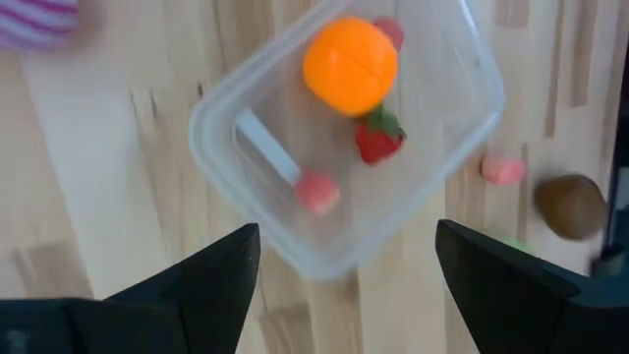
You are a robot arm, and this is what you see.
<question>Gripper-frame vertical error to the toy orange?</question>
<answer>Up by 0.058 meters.</answer>
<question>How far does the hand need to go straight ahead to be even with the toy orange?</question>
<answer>About 0.081 meters.</answer>
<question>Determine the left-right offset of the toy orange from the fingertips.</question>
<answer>Right by 0.007 meters.</answer>
